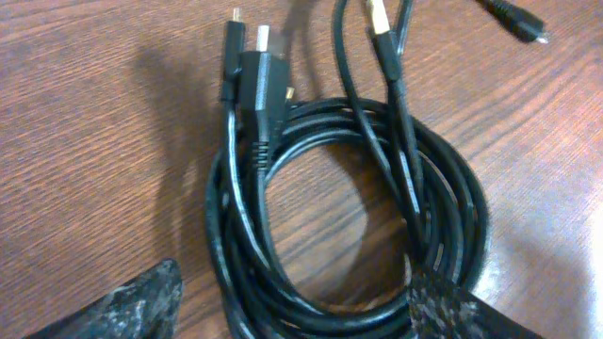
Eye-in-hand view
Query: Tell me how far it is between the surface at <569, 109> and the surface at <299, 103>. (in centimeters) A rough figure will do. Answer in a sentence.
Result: Measured in 3D, the distance from the surface at <569, 109> to the surface at <299, 103> is 20 cm.
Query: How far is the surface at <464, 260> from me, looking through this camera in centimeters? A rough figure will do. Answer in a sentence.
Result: The picture puts the surface at <464, 260> at a depth of 13 cm.
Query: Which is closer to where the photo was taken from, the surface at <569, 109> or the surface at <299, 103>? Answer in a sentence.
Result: Weighing the surface at <569, 109> against the surface at <299, 103> for camera distance, the nearer is the surface at <299, 103>.
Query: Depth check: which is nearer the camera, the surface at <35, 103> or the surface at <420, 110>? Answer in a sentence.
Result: Between the surface at <35, 103> and the surface at <420, 110>, the one more in the foreground is the surface at <35, 103>.
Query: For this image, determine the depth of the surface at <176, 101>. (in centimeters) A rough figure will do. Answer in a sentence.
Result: The estimated depth of the surface at <176, 101> from the camera is 14 cm.
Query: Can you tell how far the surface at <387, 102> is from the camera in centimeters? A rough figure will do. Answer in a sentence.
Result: Looking through the camera, the surface at <387, 102> is about 14 cm away.
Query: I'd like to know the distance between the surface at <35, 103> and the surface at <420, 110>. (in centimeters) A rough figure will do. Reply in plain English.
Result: Straight-line distance, the surface at <35, 103> to the surface at <420, 110>: 19 cm.
